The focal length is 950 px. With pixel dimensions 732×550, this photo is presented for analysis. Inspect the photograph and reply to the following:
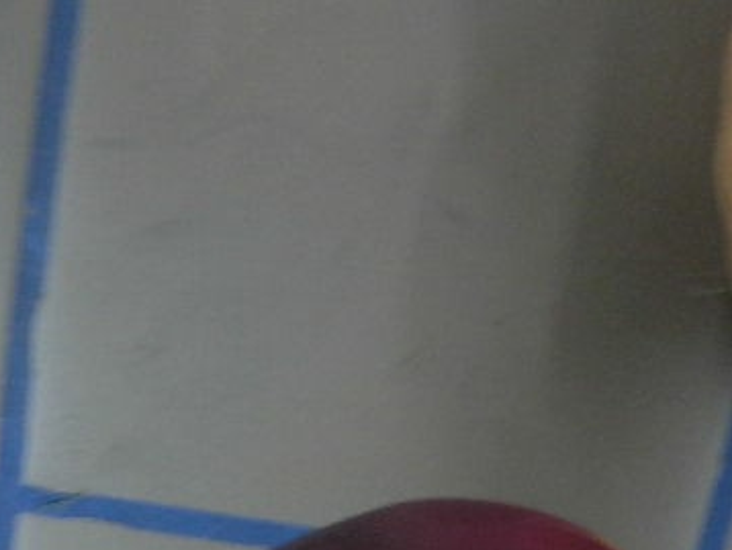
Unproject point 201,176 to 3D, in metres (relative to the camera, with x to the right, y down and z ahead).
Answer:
(-0.051, -0.031, 0.296)

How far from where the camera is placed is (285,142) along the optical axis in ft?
0.970

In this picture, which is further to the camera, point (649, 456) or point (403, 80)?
point (649, 456)

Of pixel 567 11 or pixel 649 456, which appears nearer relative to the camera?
pixel 567 11

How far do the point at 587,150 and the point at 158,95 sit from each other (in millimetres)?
133

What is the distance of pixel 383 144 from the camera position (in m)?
0.297

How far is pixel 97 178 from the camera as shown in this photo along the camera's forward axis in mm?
294

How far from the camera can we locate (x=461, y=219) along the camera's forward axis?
0.302m

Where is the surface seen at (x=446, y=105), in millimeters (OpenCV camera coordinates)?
(25, -52, 297)

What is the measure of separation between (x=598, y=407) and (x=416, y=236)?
0.270 feet

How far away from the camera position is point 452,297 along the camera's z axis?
1.002 ft

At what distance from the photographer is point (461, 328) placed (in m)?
0.307

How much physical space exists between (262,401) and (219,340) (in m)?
0.025

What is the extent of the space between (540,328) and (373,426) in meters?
0.063

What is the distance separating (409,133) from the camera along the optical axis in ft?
0.975

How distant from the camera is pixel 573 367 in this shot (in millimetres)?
310

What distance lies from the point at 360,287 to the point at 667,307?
0.098m

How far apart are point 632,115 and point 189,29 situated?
0.138 m

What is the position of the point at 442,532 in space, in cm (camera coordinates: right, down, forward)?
(1.3, 4.4, 16.1)

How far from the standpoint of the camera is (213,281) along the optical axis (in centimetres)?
30.1
